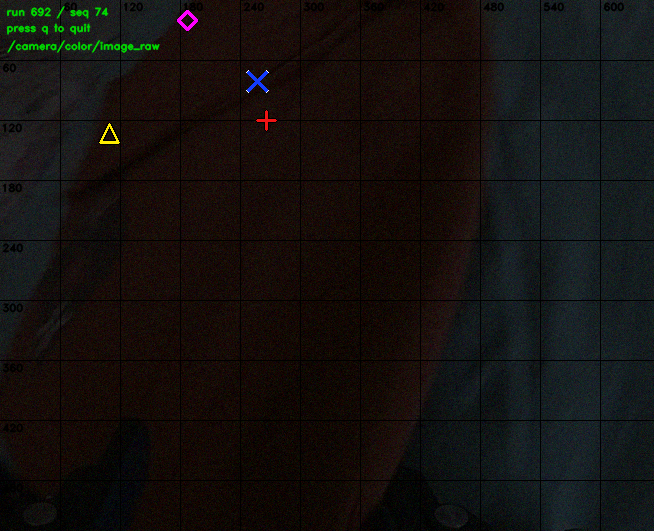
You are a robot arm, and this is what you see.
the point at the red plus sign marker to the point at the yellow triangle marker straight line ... 245 mm
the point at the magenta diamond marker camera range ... 440 mm
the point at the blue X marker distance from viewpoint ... 282 mm
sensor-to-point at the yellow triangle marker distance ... 419 mm
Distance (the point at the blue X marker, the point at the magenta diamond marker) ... 240 mm
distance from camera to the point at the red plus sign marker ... 261 mm
